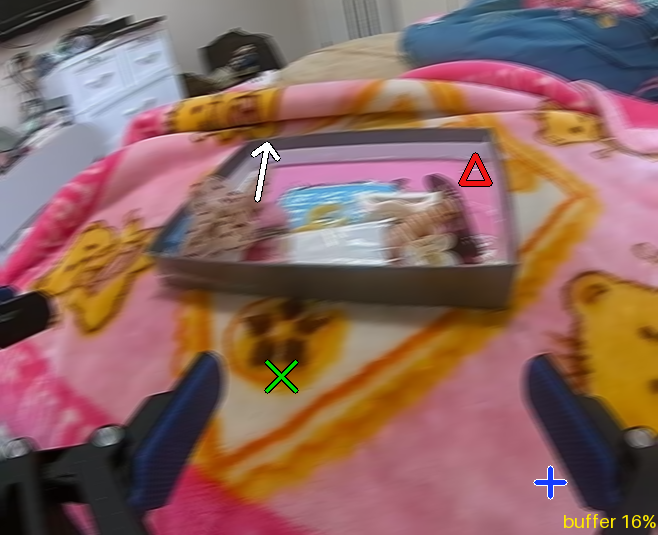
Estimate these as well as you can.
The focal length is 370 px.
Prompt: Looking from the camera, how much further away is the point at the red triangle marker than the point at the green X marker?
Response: About 0.142 m.

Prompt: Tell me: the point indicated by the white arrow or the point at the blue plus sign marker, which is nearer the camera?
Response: The point at the blue plus sign marker.

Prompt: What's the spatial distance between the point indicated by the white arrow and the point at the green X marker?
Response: About 0.325 m.

